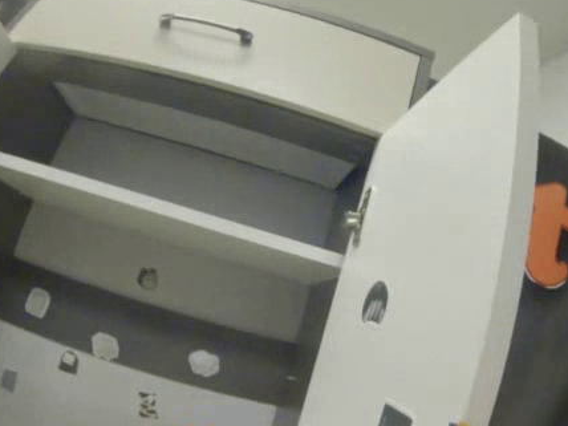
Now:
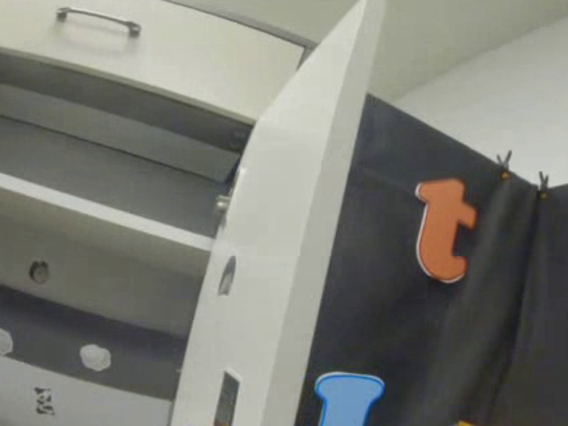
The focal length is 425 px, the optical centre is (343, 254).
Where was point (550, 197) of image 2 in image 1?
out of view
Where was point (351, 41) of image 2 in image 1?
[515, 67]
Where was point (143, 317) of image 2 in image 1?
[256, 324]
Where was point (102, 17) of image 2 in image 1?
[210, 25]
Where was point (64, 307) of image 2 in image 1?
[174, 313]
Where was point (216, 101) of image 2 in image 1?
[334, 111]
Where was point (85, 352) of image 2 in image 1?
[194, 358]
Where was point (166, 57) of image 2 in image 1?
[279, 65]
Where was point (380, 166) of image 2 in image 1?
hidden
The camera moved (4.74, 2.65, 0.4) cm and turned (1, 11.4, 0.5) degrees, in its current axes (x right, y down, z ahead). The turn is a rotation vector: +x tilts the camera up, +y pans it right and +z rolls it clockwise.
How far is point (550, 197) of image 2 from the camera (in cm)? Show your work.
In image 1: out of view, so can't triangulate
Estimated depth ~ 110.9 cm
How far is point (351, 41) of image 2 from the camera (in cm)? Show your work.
In image 1: (515, 67)
Lens distortion: too large to triangulate
Estimated depth ~ 23.3 cm
